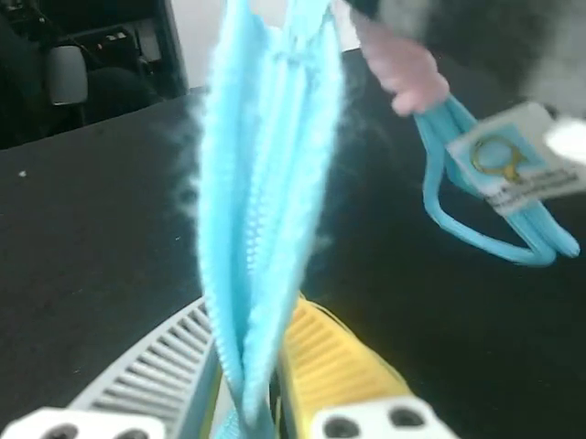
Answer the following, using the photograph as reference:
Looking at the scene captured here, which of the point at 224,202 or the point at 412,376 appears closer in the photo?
the point at 224,202

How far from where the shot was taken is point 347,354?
3.53 inches

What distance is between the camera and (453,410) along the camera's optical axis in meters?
0.23

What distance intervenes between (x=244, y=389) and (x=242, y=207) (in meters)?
0.04

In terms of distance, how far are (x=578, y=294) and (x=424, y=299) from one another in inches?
3.81

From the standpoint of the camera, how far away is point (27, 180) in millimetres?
378

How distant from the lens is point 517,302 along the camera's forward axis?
26.6cm

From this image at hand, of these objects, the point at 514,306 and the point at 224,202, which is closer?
the point at 224,202

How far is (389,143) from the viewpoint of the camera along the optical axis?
381 mm

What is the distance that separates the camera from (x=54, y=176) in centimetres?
38.0

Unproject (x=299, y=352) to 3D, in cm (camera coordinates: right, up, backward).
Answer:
(0.4, -3.1, -9.3)

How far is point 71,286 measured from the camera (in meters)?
0.30

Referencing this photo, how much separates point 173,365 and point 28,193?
1.138ft

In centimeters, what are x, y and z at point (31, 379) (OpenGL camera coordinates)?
(-15.2, -10.0, -25.2)

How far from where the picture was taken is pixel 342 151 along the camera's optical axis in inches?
14.82

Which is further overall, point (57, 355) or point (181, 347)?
point (57, 355)
